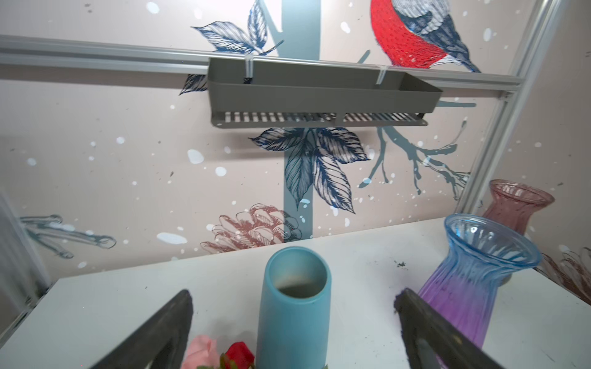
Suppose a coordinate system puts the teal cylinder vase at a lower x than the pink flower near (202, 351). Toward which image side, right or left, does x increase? left
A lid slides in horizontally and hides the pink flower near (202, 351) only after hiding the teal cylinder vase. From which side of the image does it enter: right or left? right
